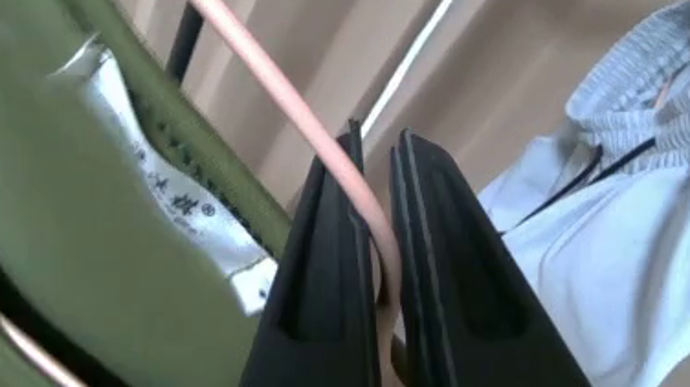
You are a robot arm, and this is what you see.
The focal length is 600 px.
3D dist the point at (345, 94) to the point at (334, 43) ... 7.6cm
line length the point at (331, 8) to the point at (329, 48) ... 5.5cm
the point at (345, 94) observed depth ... 80.3cm
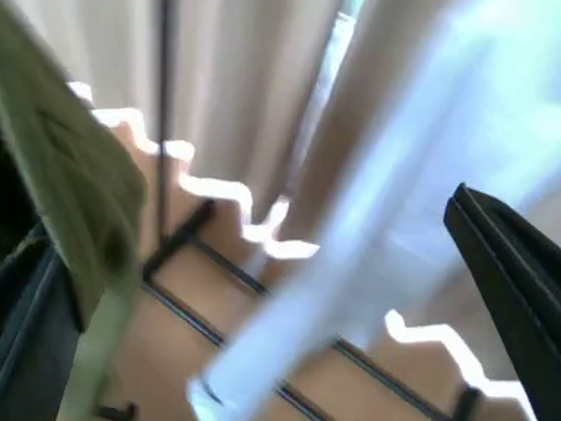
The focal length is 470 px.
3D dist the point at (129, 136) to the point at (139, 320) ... 51.1cm
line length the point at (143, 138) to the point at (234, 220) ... 31.8cm
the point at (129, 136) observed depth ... 124.4cm
